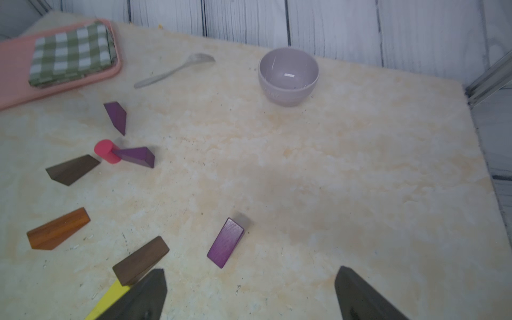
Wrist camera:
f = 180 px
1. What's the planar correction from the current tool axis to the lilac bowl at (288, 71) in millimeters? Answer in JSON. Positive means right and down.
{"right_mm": 71, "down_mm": -92}
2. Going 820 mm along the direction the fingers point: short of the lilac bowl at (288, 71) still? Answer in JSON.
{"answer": false}
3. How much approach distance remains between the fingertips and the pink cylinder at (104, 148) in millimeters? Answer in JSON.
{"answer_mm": 218}
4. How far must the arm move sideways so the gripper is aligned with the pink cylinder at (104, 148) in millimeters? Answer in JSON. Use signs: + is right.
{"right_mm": -251}
